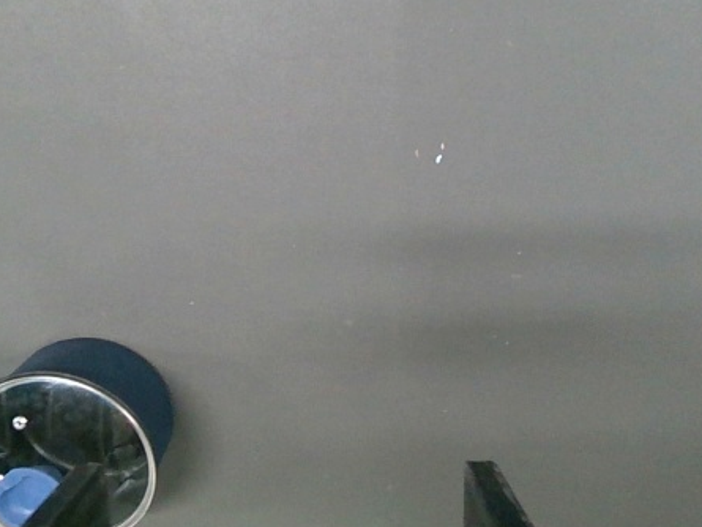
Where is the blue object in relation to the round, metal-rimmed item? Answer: The blue object is within the outline of the metal rim, at its lower left.
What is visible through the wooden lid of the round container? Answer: The lid is clear, not wooden.
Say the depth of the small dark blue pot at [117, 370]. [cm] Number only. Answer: 52.9
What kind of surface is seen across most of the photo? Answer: It is a plain grey surface with a few small light specks.
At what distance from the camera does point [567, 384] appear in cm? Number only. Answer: 58.1
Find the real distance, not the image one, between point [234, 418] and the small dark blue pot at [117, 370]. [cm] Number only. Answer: 12.4
